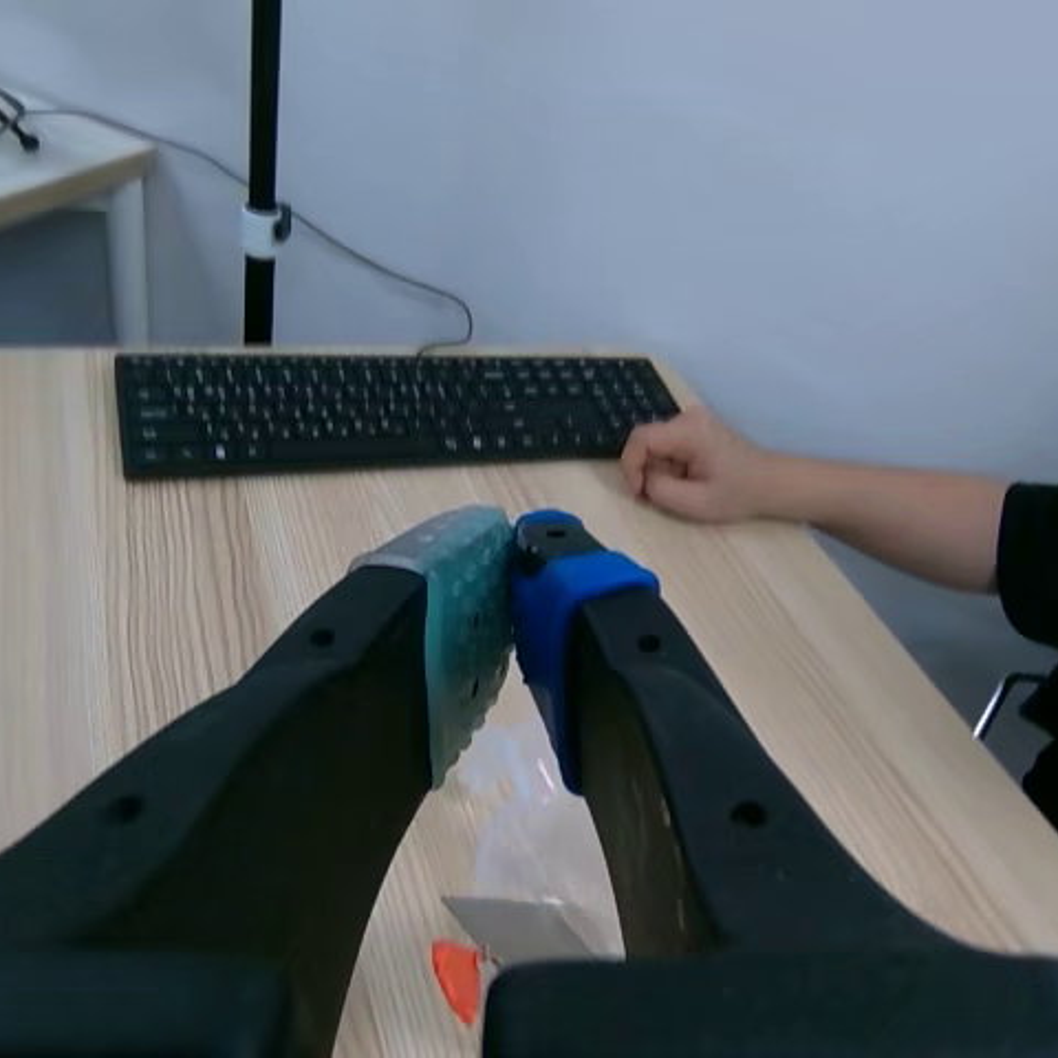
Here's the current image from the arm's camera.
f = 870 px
Question: Could you tell me how long the black keyboard is in the real world? In cm, please. Say it as you would aloud.
Answer: forty-one centimetres

Question: camera to the black keyboard distance pls
In cm, please. Say it as you would aloud.
Answer: sixty-one centimetres

